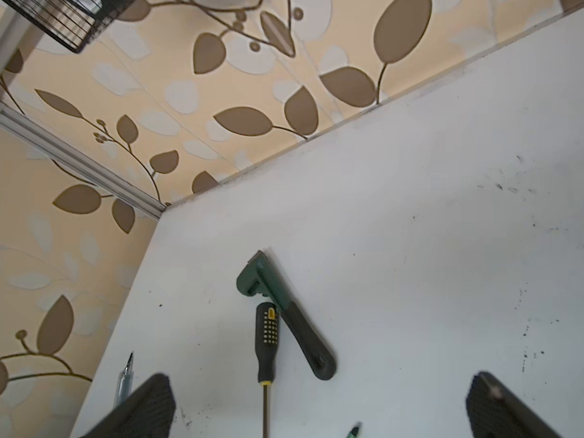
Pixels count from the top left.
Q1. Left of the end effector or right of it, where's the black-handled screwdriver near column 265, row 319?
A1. left

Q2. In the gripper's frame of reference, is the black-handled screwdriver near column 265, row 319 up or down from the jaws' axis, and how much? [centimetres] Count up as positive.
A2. -21.7

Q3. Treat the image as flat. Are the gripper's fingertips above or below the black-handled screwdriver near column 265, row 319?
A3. below

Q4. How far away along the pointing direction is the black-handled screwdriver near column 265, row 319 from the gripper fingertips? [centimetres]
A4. 24.7

